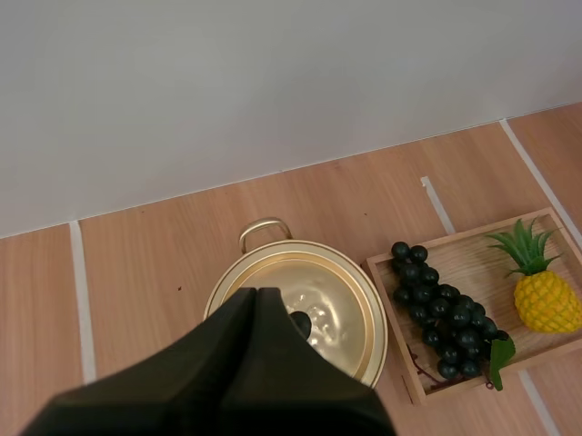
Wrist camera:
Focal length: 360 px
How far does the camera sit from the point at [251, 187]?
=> 46.6 centimeters
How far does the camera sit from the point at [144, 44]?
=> 24.1 centimeters
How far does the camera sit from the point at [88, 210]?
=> 42.0 centimeters
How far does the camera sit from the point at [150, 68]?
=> 26.2 centimeters
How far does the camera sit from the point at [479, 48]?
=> 36.4 centimeters
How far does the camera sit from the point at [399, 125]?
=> 46.1 centimeters
